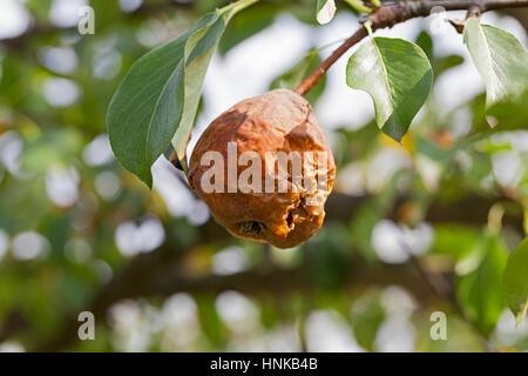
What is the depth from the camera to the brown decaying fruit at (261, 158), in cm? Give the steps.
Edge pixels: (276, 89), (276, 247)
Physical size across the line of sight ≈ 5.7 cm
Apparent size = 247 - 89 = 158 px
Focal length ≈ 1490 px
Depth = focal length × physical size / apparent size = 1490 × 5.7 / 158 = 53.8 cm
